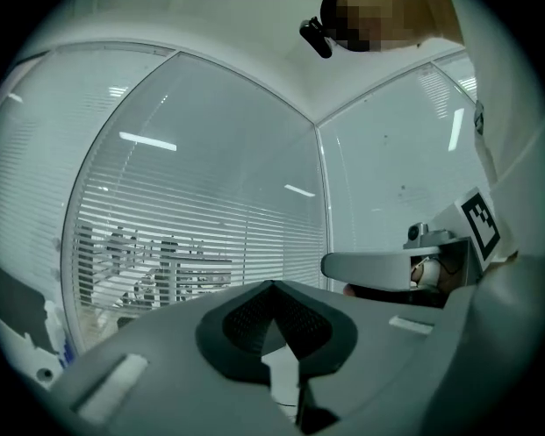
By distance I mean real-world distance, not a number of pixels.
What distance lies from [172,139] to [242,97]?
484mm

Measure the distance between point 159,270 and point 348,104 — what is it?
146.6cm

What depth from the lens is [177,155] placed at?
37.1 centimetres

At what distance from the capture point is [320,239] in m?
0.792

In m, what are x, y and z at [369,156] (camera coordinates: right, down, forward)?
(0.598, -0.382, 0.668)

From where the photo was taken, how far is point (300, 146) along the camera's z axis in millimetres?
808

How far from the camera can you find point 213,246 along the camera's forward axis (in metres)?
0.417

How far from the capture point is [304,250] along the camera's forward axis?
0.690 metres

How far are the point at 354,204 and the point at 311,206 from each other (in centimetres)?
27.7

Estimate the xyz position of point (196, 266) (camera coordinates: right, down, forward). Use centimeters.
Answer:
(-24.2, 15.3, 37.3)

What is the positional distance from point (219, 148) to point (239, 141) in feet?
0.345

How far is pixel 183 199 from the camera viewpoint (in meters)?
0.376

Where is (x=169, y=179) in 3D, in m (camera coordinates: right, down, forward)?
(-0.327, -0.123, 0.352)

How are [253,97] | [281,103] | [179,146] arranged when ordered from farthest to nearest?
[281,103] → [253,97] → [179,146]

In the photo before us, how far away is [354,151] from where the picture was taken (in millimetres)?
744

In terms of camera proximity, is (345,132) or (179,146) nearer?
(179,146)

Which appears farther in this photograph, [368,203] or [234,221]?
[368,203]

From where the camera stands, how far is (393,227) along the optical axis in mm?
542

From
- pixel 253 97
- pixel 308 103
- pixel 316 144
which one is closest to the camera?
pixel 253 97

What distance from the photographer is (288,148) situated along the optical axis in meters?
0.726

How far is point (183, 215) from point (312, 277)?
0.701 meters

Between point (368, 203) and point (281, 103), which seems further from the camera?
point (281, 103)

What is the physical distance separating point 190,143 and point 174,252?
0.381 metres
